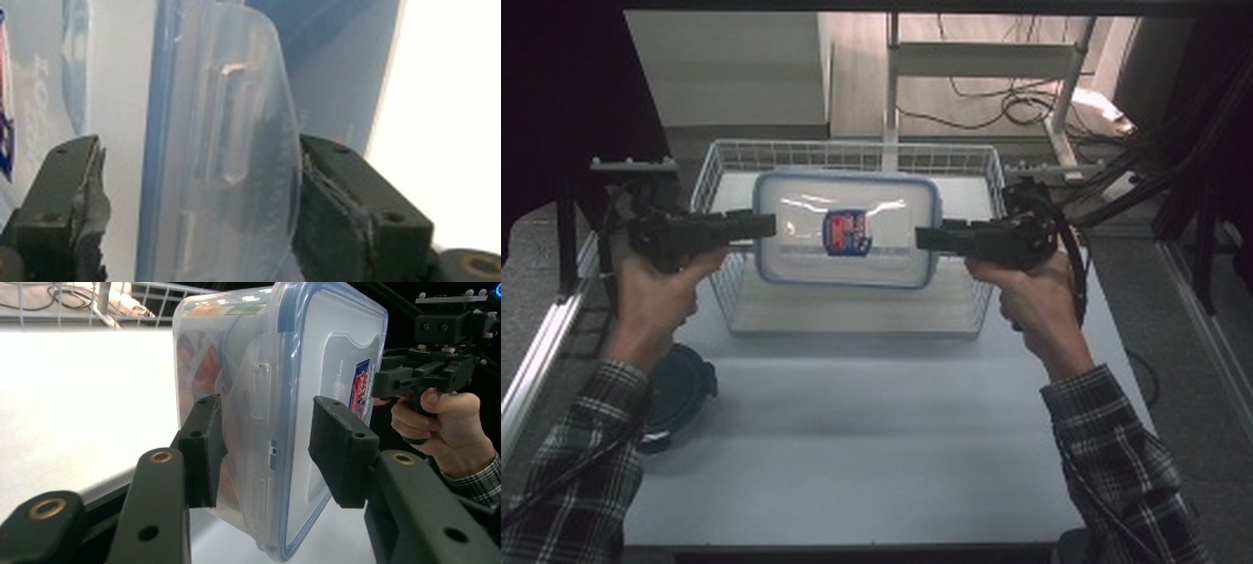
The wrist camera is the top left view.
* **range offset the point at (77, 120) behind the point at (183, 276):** 33 mm
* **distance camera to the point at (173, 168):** 85 mm
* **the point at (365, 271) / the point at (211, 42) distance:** 40 mm
